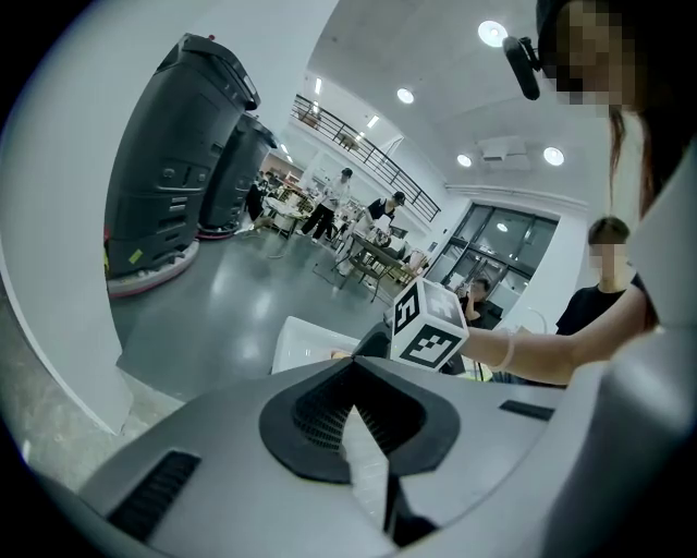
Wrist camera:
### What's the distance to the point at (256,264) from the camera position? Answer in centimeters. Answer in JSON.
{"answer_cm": 136}

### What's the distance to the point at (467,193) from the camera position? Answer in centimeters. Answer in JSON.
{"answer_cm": 511}

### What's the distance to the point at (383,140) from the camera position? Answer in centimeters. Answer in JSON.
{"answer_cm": 513}

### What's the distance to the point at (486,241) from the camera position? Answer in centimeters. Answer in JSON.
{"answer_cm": 450}

